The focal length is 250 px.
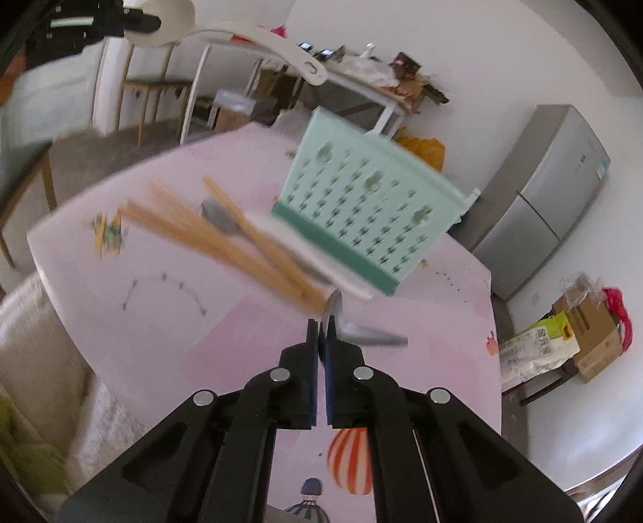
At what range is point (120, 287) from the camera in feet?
0.52

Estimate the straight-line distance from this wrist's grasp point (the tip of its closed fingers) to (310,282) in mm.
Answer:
134

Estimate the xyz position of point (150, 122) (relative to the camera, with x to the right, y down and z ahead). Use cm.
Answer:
(-130.0, -111.1, 135.2)

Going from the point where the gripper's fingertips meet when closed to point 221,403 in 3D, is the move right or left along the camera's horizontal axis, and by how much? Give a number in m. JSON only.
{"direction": "left", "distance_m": 0.032}

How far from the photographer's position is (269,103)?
1288 mm

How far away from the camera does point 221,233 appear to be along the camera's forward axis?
0.825 feet

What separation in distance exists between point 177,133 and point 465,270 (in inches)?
73.21

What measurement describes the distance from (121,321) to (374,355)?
0.745 ft

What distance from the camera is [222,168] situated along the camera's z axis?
0.35 m

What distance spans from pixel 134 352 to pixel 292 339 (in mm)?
131

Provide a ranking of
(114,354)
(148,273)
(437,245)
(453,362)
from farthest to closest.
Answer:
1. (437,245)
2. (453,362)
3. (148,273)
4. (114,354)

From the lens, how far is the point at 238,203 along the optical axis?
30.6cm

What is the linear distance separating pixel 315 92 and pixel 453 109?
1173 millimetres

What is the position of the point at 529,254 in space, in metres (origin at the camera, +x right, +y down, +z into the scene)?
(1.624, -0.092, 1.379)

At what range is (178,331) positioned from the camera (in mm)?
164

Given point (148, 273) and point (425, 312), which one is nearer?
point (148, 273)

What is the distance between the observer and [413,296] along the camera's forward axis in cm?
32.2

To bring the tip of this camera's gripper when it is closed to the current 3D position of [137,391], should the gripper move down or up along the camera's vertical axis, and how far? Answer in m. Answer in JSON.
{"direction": "down", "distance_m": 0.048}

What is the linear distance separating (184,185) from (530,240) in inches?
80.70

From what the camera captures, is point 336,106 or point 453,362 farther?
point 336,106

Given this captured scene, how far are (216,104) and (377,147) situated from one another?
145.1 cm

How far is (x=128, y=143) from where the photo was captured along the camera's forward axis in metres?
1.07

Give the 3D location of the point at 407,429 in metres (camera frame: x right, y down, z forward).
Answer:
(0.024, 0.044, 0.053)

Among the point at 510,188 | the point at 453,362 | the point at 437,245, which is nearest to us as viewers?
the point at 453,362

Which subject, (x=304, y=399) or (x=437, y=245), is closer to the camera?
(x=304, y=399)

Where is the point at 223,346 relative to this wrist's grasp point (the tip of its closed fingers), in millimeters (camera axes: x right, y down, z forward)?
(-74, 25, 43)

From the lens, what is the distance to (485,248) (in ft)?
4.99
